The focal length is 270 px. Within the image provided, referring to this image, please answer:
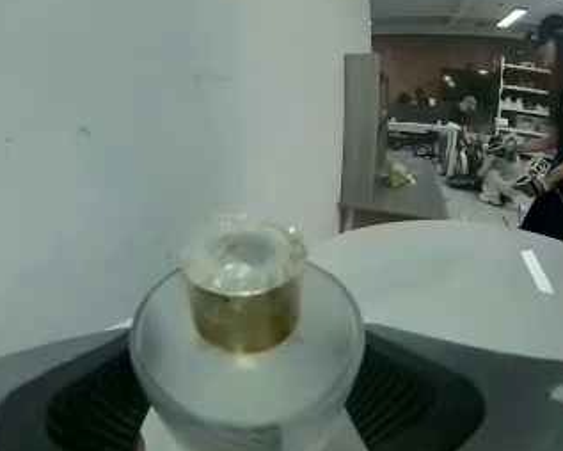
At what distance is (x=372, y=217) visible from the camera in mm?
1212

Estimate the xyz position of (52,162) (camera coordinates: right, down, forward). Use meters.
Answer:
(-0.177, -0.046, 0.160)

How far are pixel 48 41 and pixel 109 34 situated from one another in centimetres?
5.8

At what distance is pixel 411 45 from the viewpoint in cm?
464.0

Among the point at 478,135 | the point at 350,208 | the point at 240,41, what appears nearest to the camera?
the point at 240,41

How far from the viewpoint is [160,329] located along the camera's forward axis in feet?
0.29

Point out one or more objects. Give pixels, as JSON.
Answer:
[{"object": "small bottle", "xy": [249, 334]}]

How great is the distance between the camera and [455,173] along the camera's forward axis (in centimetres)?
361.2

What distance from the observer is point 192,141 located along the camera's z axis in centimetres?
30.3

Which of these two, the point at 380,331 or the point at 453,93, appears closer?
the point at 380,331

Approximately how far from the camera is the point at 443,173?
3912 millimetres

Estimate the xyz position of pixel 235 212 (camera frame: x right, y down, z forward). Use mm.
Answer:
(-74, -21, 426)

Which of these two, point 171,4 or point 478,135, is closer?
point 171,4

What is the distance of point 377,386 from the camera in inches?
3.67

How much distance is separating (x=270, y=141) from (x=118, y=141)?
32.6 centimetres

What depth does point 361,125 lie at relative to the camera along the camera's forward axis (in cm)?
103.4

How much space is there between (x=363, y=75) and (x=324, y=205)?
21.27 inches

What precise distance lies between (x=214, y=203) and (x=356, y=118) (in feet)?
2.86
